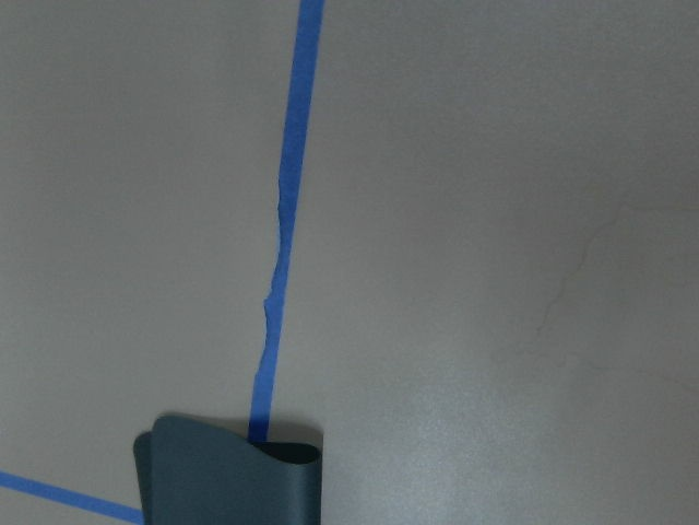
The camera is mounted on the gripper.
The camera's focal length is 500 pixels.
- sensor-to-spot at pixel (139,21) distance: 22 centimeters.
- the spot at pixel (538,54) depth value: 20 centimeters.
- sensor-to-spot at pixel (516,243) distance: 21 centimeters.
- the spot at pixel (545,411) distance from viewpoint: 23 centimeters.
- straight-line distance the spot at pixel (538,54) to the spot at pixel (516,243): 8 centimeters.
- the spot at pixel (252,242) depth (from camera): 23 centimeters.
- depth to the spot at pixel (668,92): 19 centimeters.
